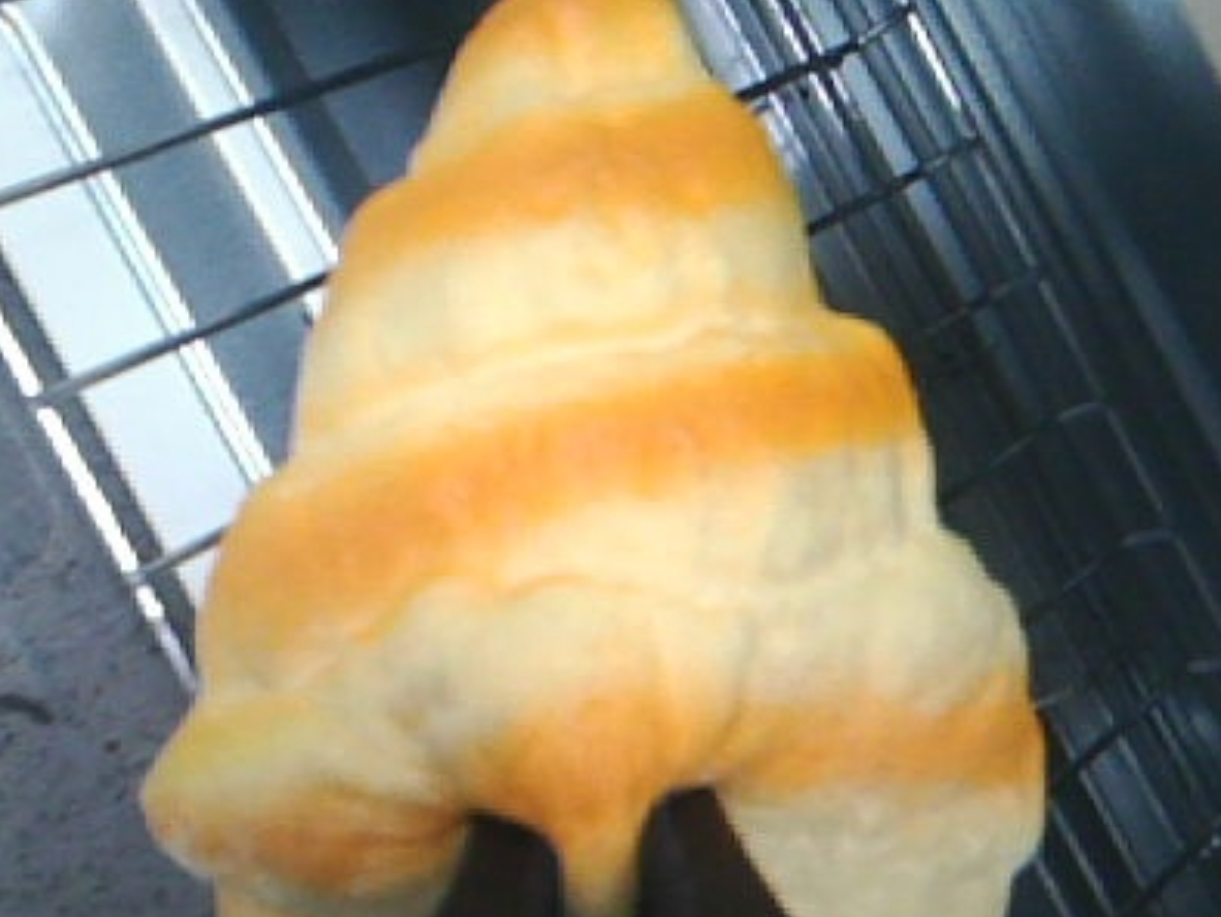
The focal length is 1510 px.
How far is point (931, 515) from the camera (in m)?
0.128
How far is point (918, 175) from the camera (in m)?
0.320
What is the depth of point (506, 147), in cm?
12.8
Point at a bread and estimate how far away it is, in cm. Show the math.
Location: (596, 549)
Edge pixels: (176, 855), (919, 425)
Span in the image = sqrt((919 - 176)^2 + (855 - 425)^2) = 858 px
Real span ≈ 7.0 cm
Distance from the camera = focal length * real span / span in the image = 1510 * 7.0 / 858 = 12.3 cm
